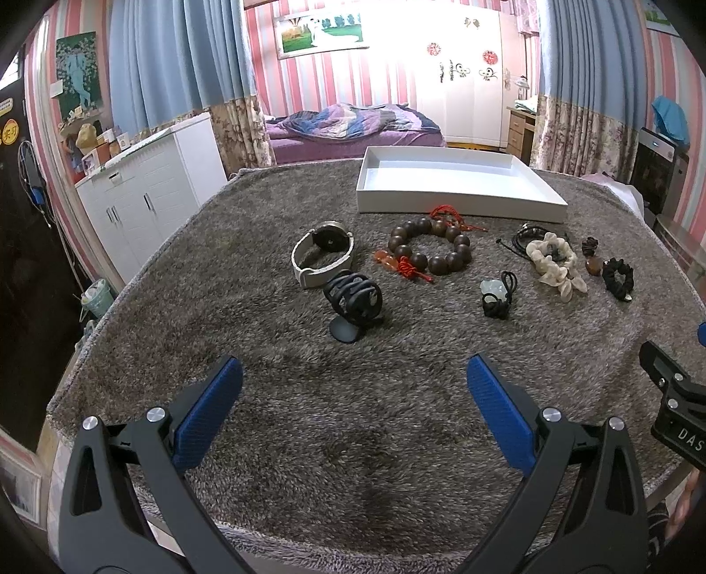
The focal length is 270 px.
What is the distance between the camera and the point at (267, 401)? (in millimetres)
182 mm.
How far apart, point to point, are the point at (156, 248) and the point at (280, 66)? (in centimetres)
356.0 cm.
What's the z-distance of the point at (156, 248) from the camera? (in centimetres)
123.1 cm.
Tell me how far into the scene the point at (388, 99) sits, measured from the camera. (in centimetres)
334.9 cm.
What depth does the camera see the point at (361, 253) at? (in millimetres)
305 mm.
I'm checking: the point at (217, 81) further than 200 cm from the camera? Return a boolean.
False
